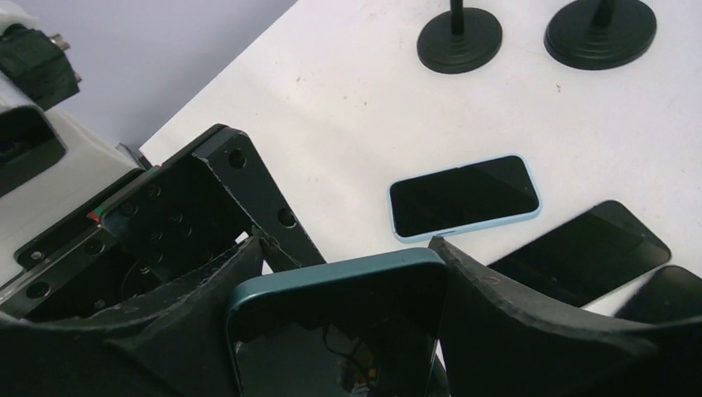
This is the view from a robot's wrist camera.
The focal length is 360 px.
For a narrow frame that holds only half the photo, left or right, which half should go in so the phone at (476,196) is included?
right
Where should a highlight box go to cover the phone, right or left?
right
